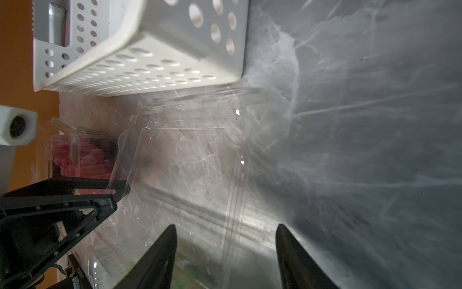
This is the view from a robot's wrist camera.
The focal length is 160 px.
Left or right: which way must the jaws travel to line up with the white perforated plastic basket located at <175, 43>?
left

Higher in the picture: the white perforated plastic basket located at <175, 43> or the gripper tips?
the white perforated plastic basket located at <175, 43>

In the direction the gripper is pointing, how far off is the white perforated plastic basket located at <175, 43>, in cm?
1.7

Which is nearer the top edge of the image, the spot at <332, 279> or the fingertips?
the fingertips

